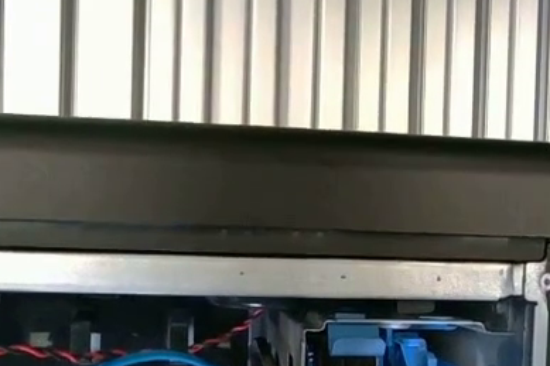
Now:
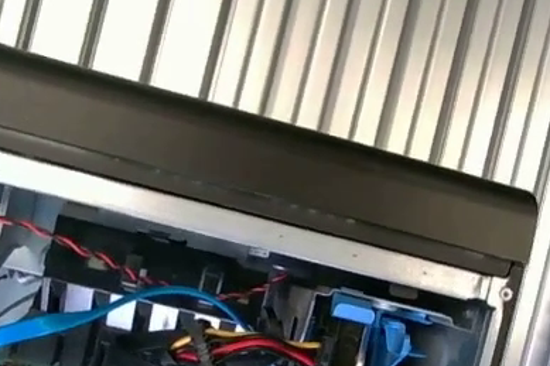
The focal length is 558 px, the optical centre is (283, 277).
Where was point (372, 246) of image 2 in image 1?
[364, 260]
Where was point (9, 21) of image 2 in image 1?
out of view
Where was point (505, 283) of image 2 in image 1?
[543, 267]
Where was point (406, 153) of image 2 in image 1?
[381, 121]
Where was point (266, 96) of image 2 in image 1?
[208, 92]
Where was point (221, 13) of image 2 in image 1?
[135, 8]
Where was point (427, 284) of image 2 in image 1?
[445, 292]
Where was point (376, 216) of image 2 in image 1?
[360, 220]
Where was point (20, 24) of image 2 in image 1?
out of view
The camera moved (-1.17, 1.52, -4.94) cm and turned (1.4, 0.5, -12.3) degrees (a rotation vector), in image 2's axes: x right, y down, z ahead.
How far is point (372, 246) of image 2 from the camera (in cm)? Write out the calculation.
In image 1: (364, 260)
Lens distortion: small
Without the rotation = (364, 260) rotated by (-1.4, -0.5, 12.3) degrees = (359, 291)
Shift in y = 291 - 246 = 45 px
Pixels from centre = 291 - 277 = 14 px
Depth = (focal length * move down - pixels from centre * move ahead) / shift = (558 * 1.52 - 14 * (-4.94)) / 45 = (848.16 - (-69.16)) / 45 = 917.32 / 45 = 20.4 cm
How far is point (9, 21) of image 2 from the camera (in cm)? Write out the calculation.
In image 1: out of view, so can't triangulate
Depth by eye ≈ 35.0 cm
